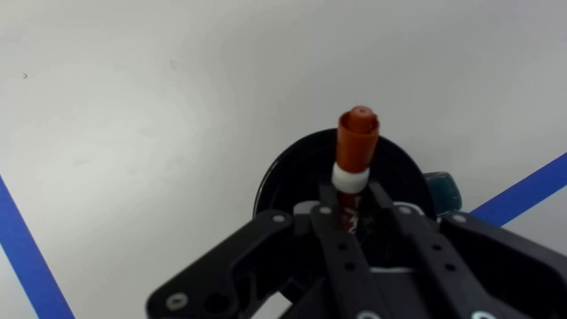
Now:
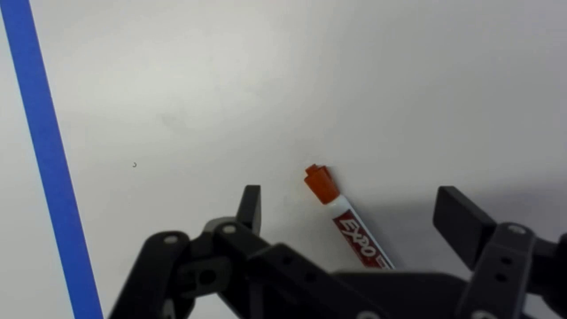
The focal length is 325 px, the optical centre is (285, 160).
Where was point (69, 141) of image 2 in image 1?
out of view
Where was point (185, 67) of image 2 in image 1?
out of view
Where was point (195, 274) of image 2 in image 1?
on the gripper
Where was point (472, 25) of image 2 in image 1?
out of view
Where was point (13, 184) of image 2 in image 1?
out of view
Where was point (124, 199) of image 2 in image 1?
[32, 107]
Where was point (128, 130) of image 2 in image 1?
[21, 46]
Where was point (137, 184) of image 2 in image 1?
[41, 90]
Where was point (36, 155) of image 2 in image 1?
out of view
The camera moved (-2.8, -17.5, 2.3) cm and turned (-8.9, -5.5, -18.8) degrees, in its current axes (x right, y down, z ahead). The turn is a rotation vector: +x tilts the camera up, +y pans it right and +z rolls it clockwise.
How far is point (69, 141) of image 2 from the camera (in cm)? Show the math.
In image 1: out of view, so can't triangulate
Depth ≈ 24.6 cm
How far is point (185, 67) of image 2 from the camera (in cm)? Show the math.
In image 1: out of view, so can't triangulate
Depth ≈ 23.5 cm
